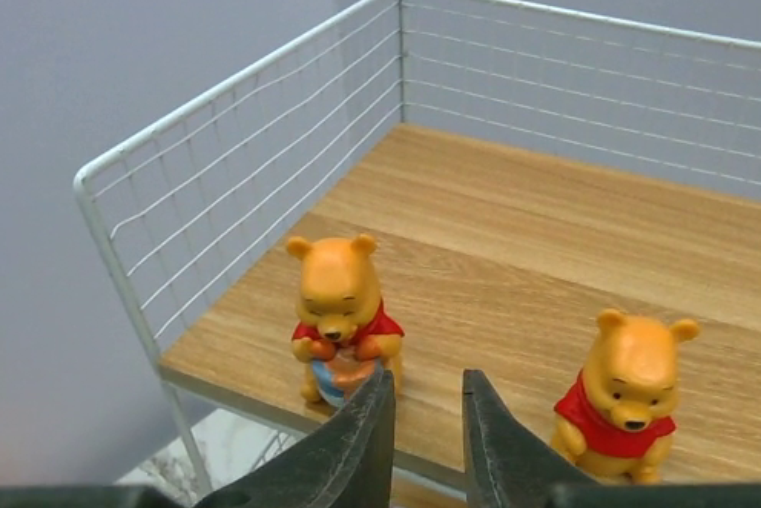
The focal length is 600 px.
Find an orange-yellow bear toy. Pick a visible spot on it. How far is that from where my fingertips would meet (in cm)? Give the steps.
Where the fingertips would meet: at (427, 383), depth ≈ 14.9 cm
Orange-yellow bear toy: at (344, 332), depth ≈ 16.0 cm
Ahead = object depth − fingertip depth = 16.0 − 14.9 = 1.1 cm
Right of the fingertips ≈ -2.3 cm
Down from the fingertips ≈ -1.2 cm
Straight-line distance = √(ahead² + right² + down²) = √(1.1² + (-2.3)² + (-1.2)²) = 2.8 cm
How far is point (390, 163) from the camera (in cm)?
29.1
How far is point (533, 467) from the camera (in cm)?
8.5
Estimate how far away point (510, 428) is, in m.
0.102
